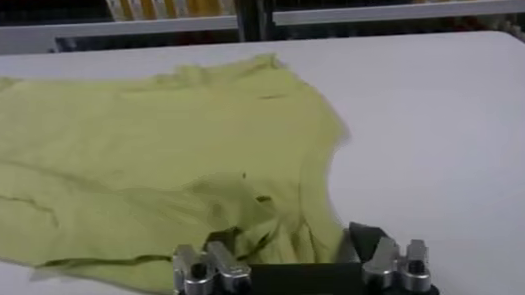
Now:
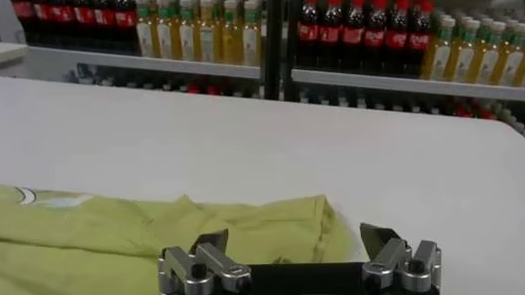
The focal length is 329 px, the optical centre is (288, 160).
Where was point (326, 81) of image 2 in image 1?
[311, 20]
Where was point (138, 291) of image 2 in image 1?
[69, 253]
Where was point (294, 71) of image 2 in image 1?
[275, 14]
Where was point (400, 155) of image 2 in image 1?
[379, 80]
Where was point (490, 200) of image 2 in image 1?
[479, 115]
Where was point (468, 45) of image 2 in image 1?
out of view
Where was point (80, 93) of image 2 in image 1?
[36, 62]
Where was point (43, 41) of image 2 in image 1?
[11, 19]
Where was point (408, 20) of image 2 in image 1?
out of view
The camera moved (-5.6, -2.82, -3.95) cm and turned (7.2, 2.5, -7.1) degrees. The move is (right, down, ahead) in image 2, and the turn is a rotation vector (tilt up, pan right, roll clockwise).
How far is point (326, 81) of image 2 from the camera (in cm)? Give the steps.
Match in image 1: (311, 20)
Lens distortion: small
Without the rotation = (311, 20) rotated by (-7.2, -2.5, 7.1) degrees = (310, 70)
Shift in x = 310 − 326 = -16 px
Pixels from centre = 310 − 288 = 22 px
Depth = (focal length × move right − pixels from centre × move ahead) / shift = (329 × (-5.6) − 22 × (-3.95)) / (-16) = (-1842.4 − (-86.9)) / (-16) = -1755.5 / (-16) = 109.7 cm
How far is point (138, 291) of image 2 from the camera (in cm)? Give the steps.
Match in image 1: (69, 253)
Lens distortion: small
Without the rotation = (69, 253) rotated by (-7.2, -2.5, 7.1) degrees = (25, 272)
Shift in x = 25 − 138 = -113 px
Pixels from centre = 25 − 288 = -263 px
Depth = (focal length × move right − pixels from centre × move ahead) / shift = (329 × (-5.6) − (-263) × (-3.95)) / (-113) = (-1842.4 − 1038.85) / (-113) = -2881.25 / (-113) = 25.5 cm
